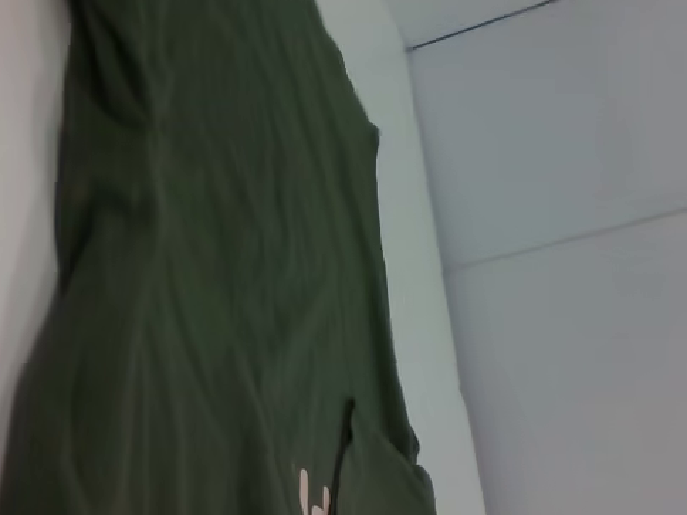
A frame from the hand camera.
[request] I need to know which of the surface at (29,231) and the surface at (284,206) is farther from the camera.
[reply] the surface at (284,206)
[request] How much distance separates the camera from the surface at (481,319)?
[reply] 1.101 m
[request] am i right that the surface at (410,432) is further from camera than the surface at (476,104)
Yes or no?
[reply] no
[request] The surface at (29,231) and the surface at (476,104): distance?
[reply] 1.039 m
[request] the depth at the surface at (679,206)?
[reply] 1.079 m
